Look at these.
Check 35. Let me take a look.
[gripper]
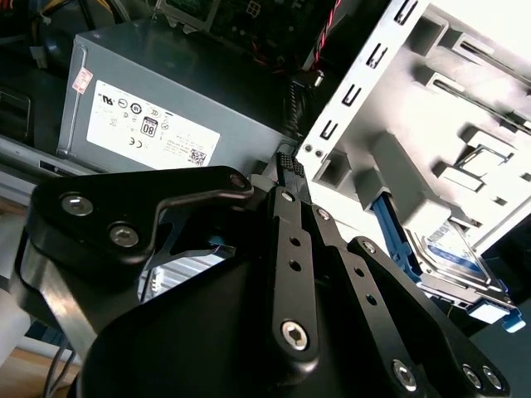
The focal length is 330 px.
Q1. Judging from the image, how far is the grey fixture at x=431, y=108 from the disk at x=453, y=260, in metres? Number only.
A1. 0.156

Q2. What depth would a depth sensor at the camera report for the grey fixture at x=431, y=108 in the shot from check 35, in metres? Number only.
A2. 0.342

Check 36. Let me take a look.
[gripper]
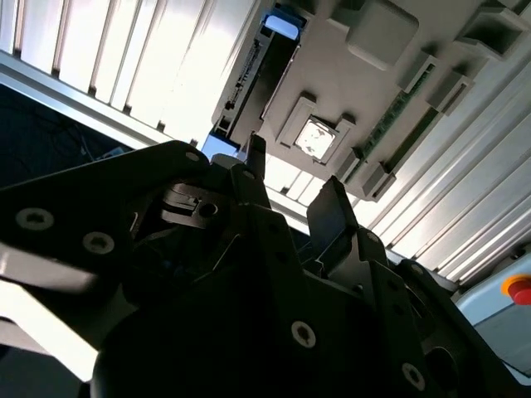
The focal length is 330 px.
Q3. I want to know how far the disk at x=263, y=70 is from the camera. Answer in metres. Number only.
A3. 0.177

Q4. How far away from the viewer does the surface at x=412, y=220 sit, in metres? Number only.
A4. 0.405

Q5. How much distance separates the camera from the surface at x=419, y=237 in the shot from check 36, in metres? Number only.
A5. 0.418

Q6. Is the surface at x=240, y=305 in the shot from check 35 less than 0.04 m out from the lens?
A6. No

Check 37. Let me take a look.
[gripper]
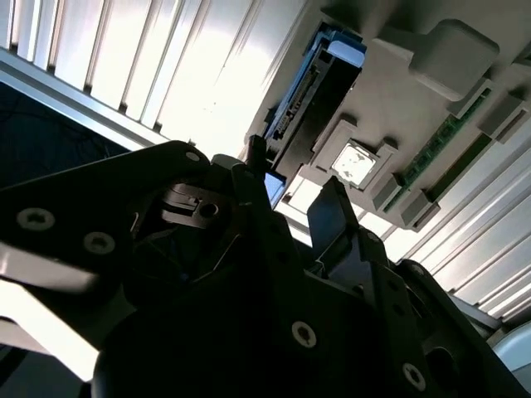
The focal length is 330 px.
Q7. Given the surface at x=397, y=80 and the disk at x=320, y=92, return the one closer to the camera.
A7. disk at x=320, y=92

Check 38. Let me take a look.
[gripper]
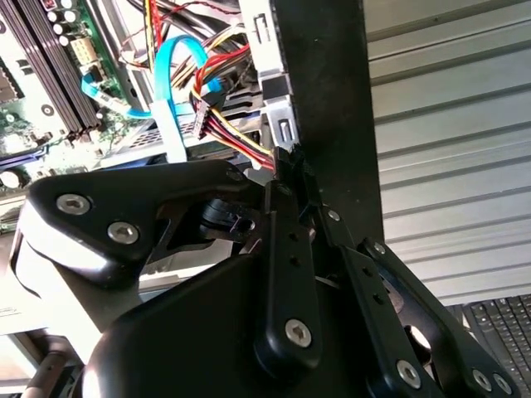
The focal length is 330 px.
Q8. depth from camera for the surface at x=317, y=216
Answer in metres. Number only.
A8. 0.127

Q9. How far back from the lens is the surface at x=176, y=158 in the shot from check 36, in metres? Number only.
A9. 0.105

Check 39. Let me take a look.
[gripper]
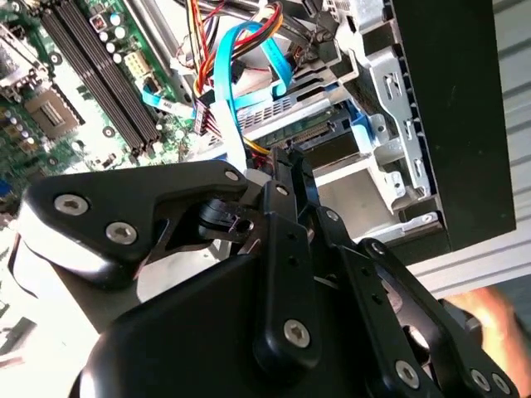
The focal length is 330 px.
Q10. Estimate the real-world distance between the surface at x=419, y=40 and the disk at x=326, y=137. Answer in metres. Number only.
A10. 0.062

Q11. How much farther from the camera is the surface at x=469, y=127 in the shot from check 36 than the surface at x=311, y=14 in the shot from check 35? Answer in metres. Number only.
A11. 0.053

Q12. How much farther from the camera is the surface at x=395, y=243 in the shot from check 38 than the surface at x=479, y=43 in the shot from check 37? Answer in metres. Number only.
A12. 0.263

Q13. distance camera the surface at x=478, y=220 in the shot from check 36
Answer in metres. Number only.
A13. 0.397

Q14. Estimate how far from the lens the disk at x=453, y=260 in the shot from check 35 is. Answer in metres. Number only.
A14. 0.301

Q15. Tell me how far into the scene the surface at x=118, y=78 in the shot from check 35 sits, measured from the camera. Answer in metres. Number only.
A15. 0.188

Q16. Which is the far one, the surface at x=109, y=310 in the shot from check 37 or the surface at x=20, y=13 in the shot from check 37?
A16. surface at x=20, y=13 in the shot from check 37

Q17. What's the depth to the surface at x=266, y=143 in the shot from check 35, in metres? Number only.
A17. 0.206

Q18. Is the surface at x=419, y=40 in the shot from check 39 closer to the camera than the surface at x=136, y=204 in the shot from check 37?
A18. No

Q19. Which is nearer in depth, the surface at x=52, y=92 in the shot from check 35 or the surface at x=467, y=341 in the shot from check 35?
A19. surface at x=467, y=341 in the shot from check 35

